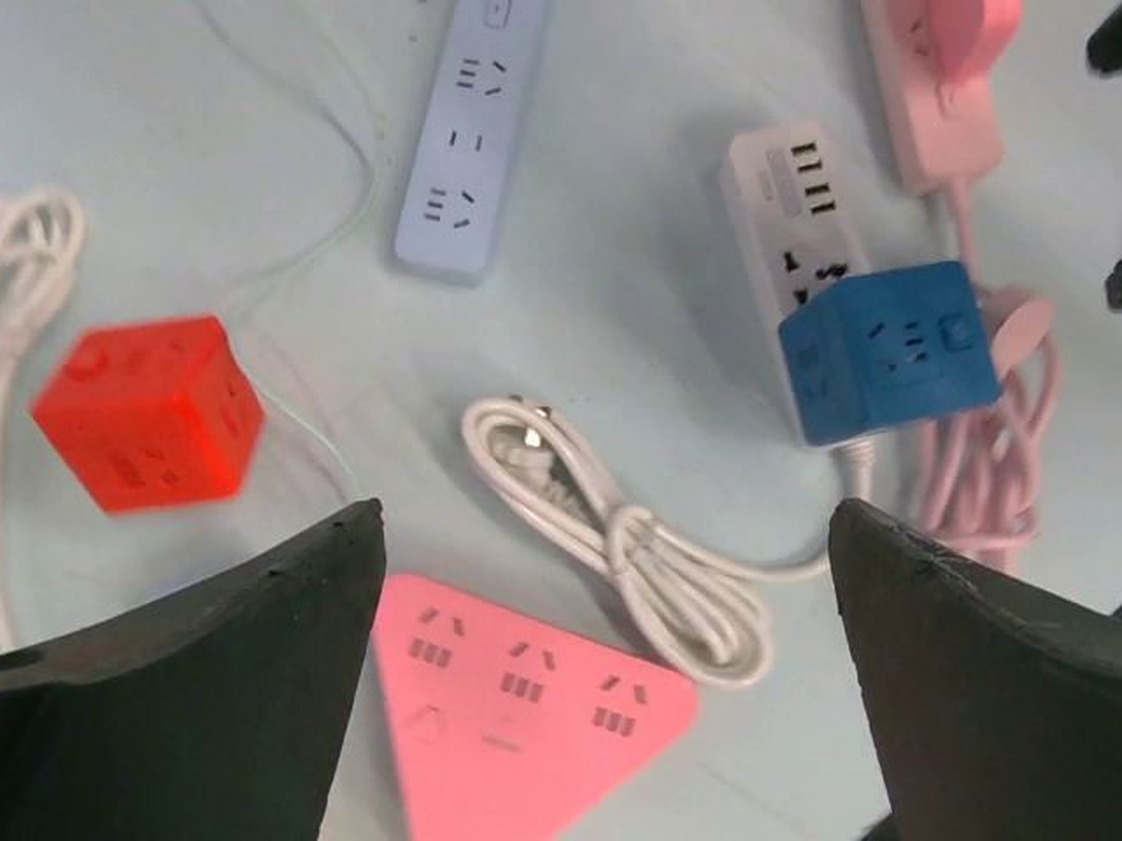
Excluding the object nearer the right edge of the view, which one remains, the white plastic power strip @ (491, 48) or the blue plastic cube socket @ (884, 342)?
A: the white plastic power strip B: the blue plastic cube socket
A
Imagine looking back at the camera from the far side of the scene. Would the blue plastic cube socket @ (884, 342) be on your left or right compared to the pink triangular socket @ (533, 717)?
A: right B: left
B
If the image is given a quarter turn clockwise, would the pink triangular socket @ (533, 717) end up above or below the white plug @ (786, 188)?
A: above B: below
A
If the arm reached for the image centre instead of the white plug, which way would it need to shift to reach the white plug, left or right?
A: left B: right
B
